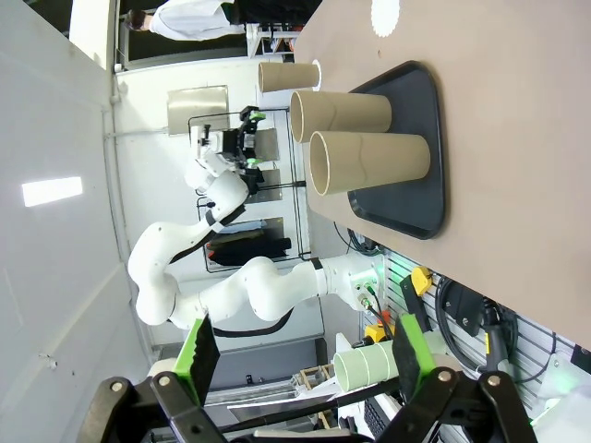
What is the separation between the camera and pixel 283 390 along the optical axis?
3.819 metres

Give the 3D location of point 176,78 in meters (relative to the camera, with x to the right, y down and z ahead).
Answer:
(-1.602, -2.016, 3.954)

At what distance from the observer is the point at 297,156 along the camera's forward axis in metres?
4.237

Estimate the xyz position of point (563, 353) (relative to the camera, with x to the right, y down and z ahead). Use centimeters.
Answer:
(39.2, 18.2, 35.5)

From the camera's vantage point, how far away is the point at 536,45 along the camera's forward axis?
0.224m

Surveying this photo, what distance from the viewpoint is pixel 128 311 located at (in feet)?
12.358

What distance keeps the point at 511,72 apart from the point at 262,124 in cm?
413.4

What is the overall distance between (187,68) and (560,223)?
182.03 inches

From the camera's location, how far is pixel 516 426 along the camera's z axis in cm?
7.0

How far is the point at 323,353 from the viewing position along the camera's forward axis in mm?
4757

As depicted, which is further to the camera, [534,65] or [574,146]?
[534,65]

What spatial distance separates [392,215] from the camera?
22.77 inches

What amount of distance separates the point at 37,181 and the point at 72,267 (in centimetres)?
87.2

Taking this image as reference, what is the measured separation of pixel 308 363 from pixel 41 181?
13.962ft

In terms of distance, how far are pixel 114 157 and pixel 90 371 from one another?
8.851 ft

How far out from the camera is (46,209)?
7.202ft

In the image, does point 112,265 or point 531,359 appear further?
point 112,265

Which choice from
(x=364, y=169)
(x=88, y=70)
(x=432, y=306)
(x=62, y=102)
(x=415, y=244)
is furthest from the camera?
(x=88, y=70)

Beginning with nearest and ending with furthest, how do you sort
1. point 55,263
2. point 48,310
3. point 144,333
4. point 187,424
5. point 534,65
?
point 187,424, point 534,65, point 48,310, point 55,263, point 144,333

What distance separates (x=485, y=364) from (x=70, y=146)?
352.8 cm

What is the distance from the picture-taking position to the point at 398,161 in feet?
1.406

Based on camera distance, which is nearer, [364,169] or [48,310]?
[364,169]

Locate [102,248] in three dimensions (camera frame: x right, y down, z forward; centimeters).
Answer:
(-219.3, 20.8, 332.6)
